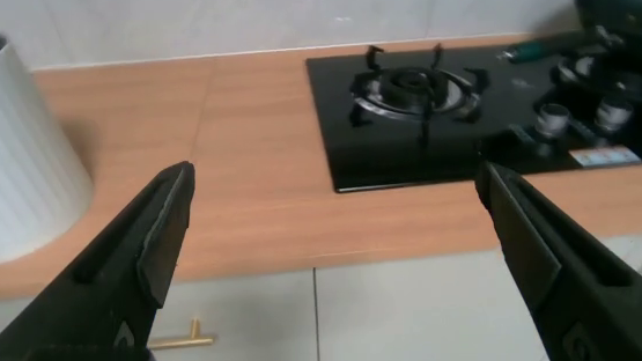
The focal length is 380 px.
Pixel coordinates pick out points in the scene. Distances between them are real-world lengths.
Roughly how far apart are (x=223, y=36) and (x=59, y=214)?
556mm

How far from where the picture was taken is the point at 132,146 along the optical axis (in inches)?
20.95

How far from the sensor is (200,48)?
842mm

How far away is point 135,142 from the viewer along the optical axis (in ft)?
1.769

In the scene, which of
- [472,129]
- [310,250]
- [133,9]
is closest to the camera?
[310,250]

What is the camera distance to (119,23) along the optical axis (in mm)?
781

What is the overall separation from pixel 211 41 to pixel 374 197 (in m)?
0.593

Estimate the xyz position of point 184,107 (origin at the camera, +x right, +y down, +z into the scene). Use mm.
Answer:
(-226, -122, 613)

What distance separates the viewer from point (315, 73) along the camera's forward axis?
0.686 m

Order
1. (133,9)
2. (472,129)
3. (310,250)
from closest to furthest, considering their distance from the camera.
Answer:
(310,250), (472,129), (133,9)

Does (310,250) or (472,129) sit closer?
(310,250)

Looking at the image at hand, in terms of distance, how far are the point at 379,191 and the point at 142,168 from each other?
31.4 centimetres

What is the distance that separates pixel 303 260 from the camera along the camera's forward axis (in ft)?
1.302

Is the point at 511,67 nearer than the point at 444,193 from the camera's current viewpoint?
No

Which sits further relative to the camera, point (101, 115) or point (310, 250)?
point (101, 115)

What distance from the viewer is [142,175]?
483 mm

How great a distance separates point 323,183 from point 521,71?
1.538 ft

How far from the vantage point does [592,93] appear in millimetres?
623

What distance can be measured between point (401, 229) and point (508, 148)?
22.1 cm

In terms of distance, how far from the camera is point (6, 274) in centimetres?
37.9

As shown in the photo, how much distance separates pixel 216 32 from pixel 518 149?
25.72 inches

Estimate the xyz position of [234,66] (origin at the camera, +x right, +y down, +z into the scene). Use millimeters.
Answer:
(-170, -223, 728)

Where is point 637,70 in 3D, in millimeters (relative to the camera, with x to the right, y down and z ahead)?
(526, -184, 634)
